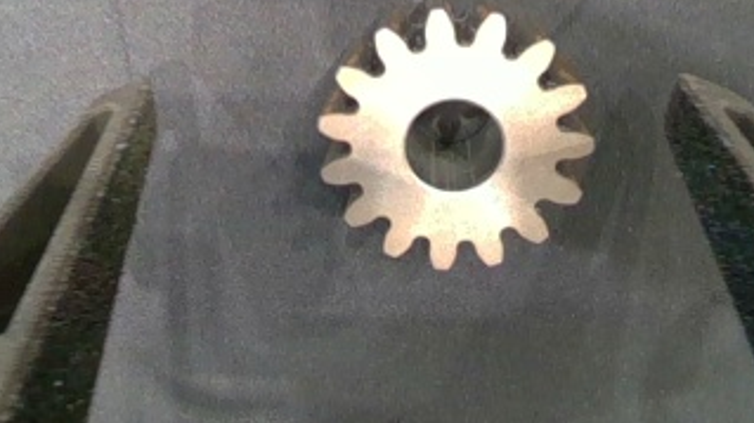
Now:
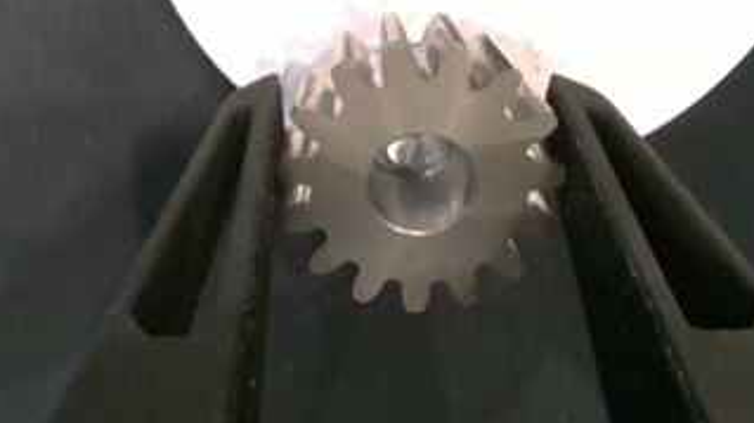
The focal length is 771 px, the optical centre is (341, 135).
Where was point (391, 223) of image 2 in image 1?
moved
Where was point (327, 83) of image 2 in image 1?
moved
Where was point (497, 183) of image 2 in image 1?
moved
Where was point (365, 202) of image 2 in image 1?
moved
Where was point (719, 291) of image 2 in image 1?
on the gripper
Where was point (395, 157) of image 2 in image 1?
moved
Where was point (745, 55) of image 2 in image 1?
out of view
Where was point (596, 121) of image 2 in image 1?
on the gripper
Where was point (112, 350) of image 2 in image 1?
on the gripper
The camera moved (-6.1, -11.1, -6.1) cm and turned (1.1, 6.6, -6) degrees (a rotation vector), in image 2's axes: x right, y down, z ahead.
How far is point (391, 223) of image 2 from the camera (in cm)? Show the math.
In image 1: it moved, so can't triangulate
Depth: about 11.1 cm
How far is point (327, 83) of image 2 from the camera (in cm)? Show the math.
In image 1: it moved, so can't triangulate
Depth: about 11.0 cm
